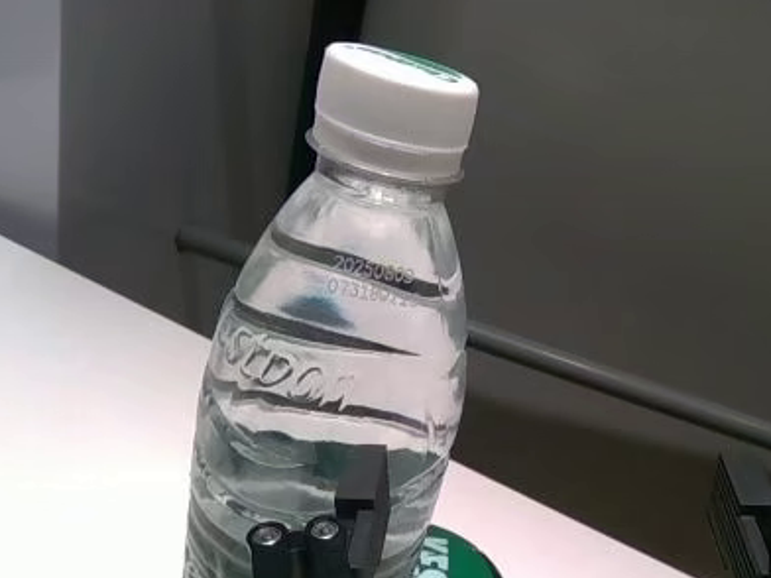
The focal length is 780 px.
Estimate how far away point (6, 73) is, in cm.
49.7
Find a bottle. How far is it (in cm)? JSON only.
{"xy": [341, 331], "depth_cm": 15.9}
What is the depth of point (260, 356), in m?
0.163
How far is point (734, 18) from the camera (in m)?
0.702
